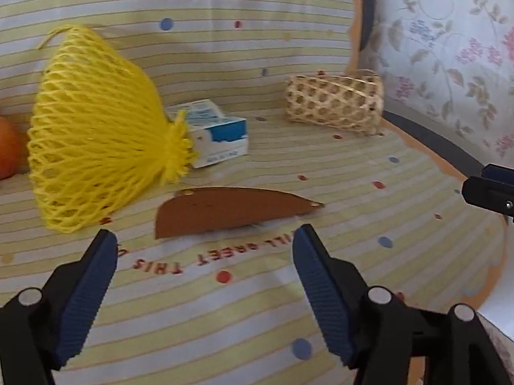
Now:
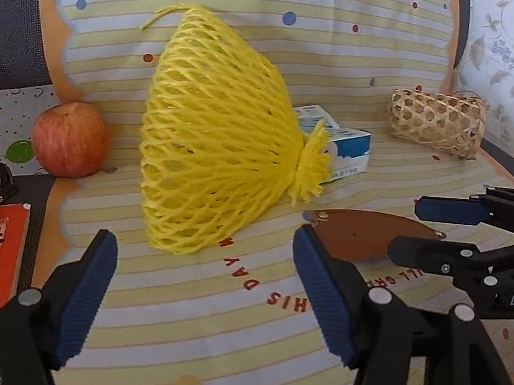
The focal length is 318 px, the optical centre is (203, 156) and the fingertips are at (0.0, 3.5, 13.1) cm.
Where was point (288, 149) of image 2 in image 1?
[151, 138]
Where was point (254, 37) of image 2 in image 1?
[134, 45]
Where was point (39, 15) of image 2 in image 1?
out of view
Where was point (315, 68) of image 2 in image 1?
[201, 65]
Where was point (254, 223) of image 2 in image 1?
[130, 204]
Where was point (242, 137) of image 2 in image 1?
[105, 131]
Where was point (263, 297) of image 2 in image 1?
[130, 263]
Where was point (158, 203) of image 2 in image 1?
[42, 189]
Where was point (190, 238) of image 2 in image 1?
[72, 218]
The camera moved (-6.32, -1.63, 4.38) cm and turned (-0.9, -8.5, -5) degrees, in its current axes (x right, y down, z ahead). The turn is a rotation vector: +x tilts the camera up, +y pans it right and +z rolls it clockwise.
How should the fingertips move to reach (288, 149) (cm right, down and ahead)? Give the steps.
Match in image 1: (151, 138)
Lens distortion: small
Corrected for the turn = (151, 138) rotated by (0.9, 8.5, 5) degrees = (200, 131)
Parallax in x = 200 − 288 = -88 px
Pixels from centre = 200 − 203 = -3 px
Depth = (focal length × move right − pixels from centre × move ahead) ÷ parallax = (318 × (-6.32) − (-3) × 4.38) ÷ (-88) = (-2009.76 − (-13.14)) ÷ (-88) = -1996.62 ÷ (-88) = 22.7 cm
Right of the camera = (x − centre x) × depth ÷ focal length = (288 − 203) × 22.7 ÷ 318 = 6.1 cm
Down from the camera = (y − centre y) × depth ÷ focal length = (149 − 156) × 22.7 ÷ 318 = -0.5 cm
Offset = (right, down, depth) − fingertips = (6.1, -0.5, 22.7) − (0.0, 3.5, 13.1) = (6.1, -4.0, 9.6) cm
Between the fingers? no
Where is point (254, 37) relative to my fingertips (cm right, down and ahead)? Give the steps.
Match in image 1: (134, 45)
Lens distortion: too large to triangulate
Estimated depth ≈ 28.5 cm
Right of the camera ≈ 4.8 cm
Down from the camera ≈ -11.3 cm
Offset = (right, down, depth) − fingertips = (4.8, -11.3, 28.5) − (0.0, 3.5, 13.1) = (4.8, -14.8, 15.4) cm
Between the fingers? no
